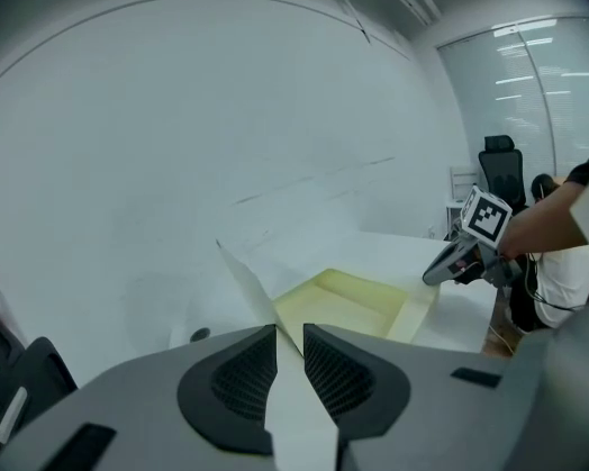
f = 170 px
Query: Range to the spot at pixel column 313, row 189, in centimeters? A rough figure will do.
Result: Around 69 centimeters
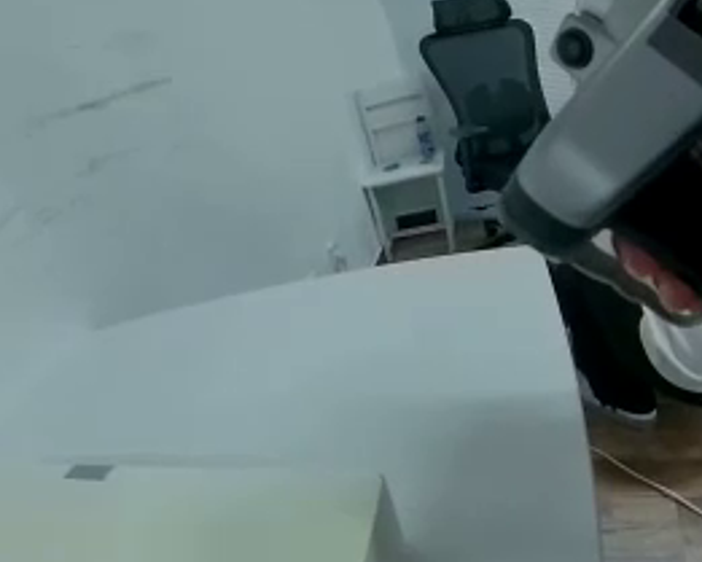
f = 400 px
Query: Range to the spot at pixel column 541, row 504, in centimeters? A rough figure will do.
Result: Around 16 centimeters
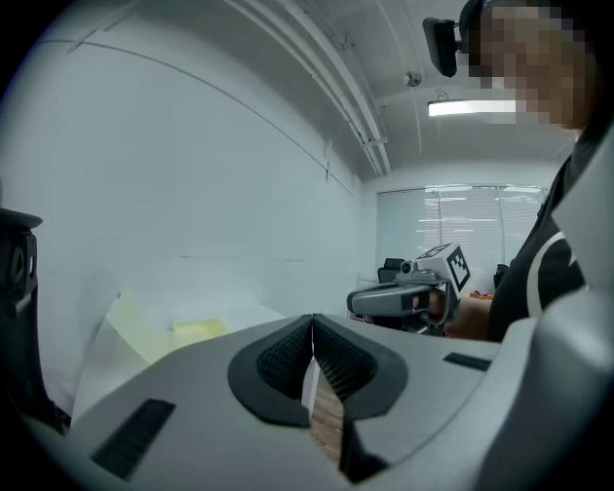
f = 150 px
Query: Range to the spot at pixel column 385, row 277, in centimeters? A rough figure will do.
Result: Around 208 centimeters
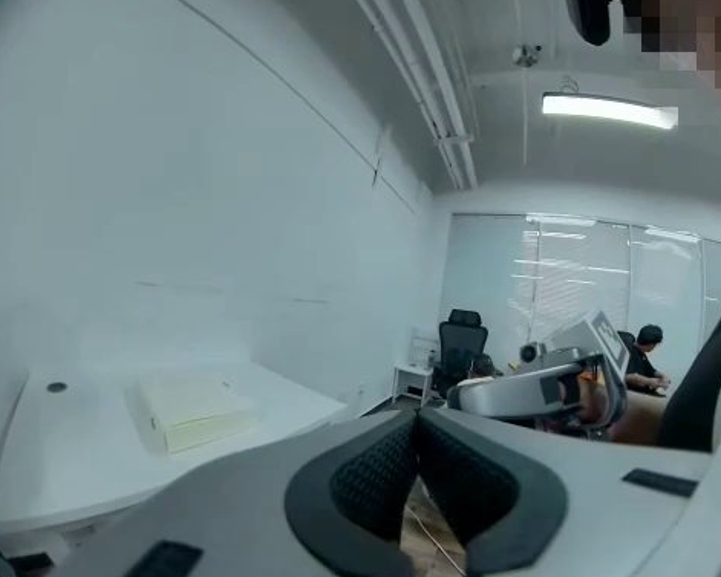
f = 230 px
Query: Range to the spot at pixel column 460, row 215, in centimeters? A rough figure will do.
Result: Around 273 centimeters
